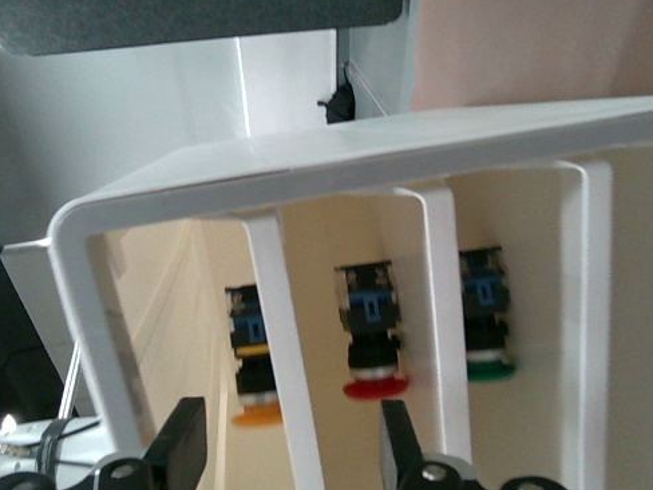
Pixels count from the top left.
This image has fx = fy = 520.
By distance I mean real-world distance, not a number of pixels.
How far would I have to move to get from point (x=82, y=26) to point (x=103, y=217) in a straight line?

104.7 inches.

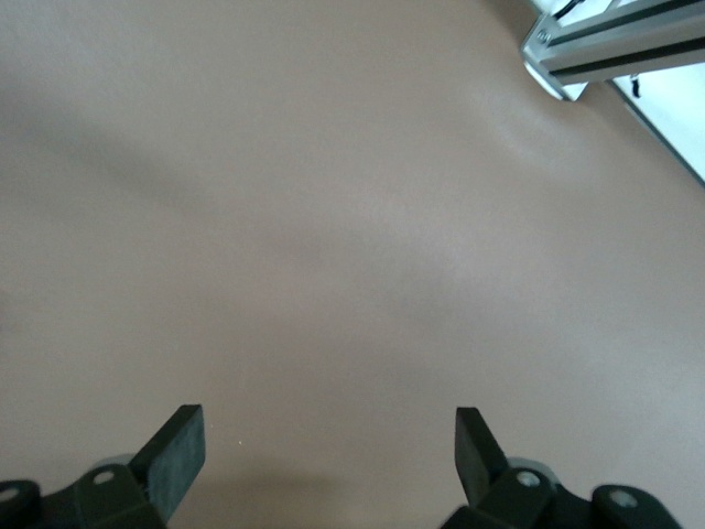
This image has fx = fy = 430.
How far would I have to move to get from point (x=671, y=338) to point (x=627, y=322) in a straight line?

3.4 inches.

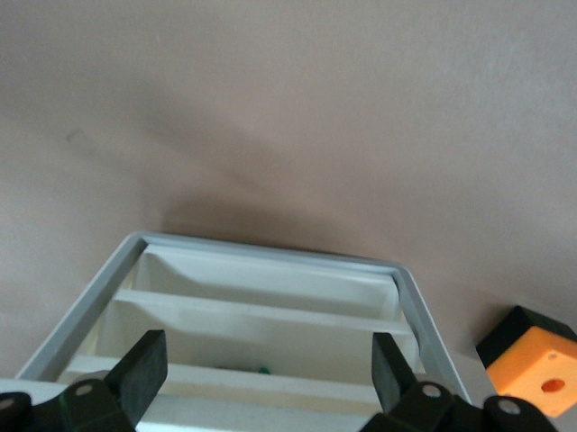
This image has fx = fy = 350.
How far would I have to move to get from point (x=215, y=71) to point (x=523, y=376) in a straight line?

16.1 inches.

